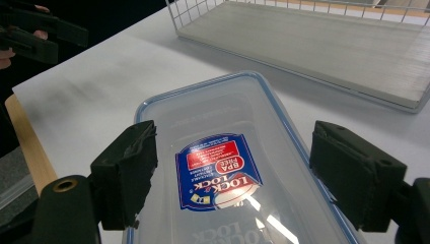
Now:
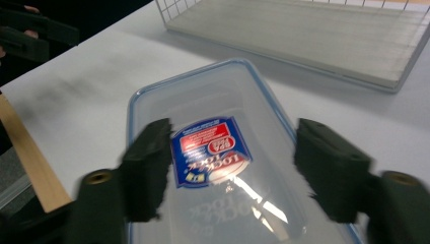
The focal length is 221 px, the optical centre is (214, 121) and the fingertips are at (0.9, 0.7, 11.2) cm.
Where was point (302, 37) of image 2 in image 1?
[316, 50]
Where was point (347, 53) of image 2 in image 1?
[363, 69]
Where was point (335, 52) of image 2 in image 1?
[351, 67]
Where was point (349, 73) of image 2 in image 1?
[366, 90]
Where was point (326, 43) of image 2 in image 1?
[341, 57]
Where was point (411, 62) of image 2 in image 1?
out of view
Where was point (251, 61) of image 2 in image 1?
[263, 75]
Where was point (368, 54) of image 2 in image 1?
[386, 71]
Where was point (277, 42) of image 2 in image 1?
[290, 55]
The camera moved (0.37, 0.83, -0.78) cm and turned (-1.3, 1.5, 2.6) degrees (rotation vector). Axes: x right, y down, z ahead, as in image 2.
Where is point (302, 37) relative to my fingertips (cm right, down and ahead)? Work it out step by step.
Match in image 1: (316, 50)
Lens distortion: small
With the camera's turn undone = (316, 50) rotated by (1.3, -1.5, -2.6) degrees = (306, 41)
Disparity in x = 306 - 302 = 4 px, too small to triangulate
Depth ≈ 31.6 cm
Right of the camera ≈ 12.7 cm
Down from the camera ≈ -12.2 cm
From the fingertips = (right, down, depth) - fingertips = (12.7, -12.2, 31.6) - (0.9, 0.7, 11.2) = (11.8, -12.9, 20.4) cm
If I closed now, would that point be between the fingertips? no
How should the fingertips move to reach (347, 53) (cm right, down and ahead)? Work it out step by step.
Match in image 1: (363, 69)
Lens distortion: small
With the camera's turn undone = (363, 69) rotated by (1.3, -1.5, -2.6) degrees = (353, 58)
Disparity in x = 353 - 347 = 6 px, too small to triangulate
Depth ≈ 27.4 cm
Right of the camera = (x - centre x) * depth / focal length = (347 - 214) * 27.4 / 221 = 16.5 cm
Down from the camera = (y - centre y) * depth / focal length = (53 - 121) * 27.4 / 221 = -8.4 cm
From the fingertips = (right, down, depth) - fingertips = (16.5, -8.4, 27.4) - (0.9, 0.7, 11.2) = (15.6, -9.1, 16.2) cm
If I closed now, would that point be between the fingertips? no
